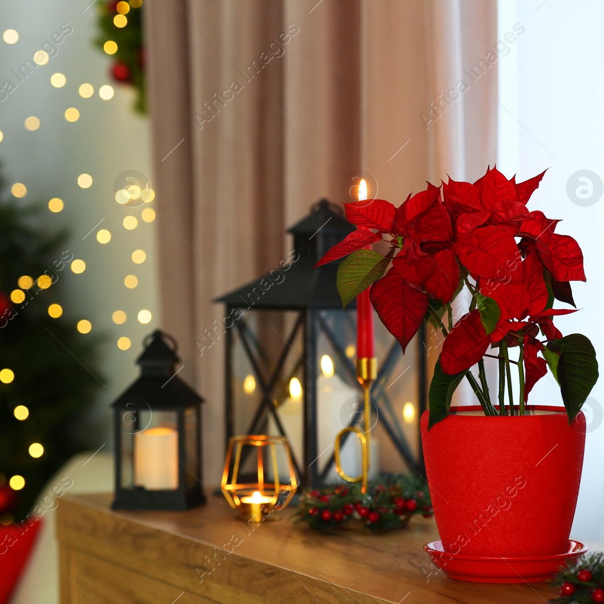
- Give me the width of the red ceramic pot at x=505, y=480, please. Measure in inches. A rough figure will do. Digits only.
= 5
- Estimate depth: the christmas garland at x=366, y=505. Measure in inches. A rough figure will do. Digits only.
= 52
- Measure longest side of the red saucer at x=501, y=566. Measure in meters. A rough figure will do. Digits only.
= 0.14
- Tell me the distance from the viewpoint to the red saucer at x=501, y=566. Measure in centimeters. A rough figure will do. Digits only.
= 111
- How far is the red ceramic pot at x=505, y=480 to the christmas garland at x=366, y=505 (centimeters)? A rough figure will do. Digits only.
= 25
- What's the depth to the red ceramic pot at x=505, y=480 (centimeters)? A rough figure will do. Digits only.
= 111
